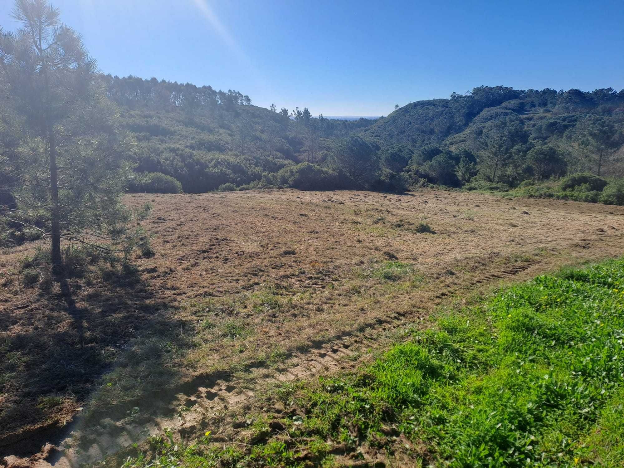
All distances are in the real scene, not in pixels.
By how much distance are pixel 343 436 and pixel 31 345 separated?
4314 millimetres

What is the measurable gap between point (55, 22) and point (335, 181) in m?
26.6

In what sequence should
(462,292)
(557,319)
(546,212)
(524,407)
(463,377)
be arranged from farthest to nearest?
(546,212) > (462,292) > (557,319) > (463,377) > (524,407)

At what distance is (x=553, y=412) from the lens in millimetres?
3076

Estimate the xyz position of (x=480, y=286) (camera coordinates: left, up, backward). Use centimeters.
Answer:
(-353, -111, -693)

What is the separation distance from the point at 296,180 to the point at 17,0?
25049mm

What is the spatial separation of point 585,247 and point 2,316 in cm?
1398

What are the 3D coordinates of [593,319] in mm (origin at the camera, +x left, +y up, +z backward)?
(-3980, -1205, -4664)

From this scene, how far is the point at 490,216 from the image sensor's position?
51.5 feet

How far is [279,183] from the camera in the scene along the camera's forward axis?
3081 cm

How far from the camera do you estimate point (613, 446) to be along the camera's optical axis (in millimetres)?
2617

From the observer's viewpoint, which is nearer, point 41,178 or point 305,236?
point 41,178

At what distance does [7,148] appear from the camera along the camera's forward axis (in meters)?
6.05

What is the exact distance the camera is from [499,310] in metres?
5.40

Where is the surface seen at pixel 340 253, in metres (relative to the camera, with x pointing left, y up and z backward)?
(-0.80, -0.56, -9.36)

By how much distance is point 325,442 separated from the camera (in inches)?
116

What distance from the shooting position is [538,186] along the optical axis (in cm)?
2748

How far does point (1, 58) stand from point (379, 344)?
26.4 ft

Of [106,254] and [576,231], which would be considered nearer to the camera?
[106,254]

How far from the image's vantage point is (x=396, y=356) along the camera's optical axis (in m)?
4.16

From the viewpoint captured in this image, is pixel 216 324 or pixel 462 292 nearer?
pixel 216 324

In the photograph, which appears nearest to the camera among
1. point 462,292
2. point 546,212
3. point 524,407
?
point 524,407

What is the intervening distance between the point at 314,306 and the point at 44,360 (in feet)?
12.8
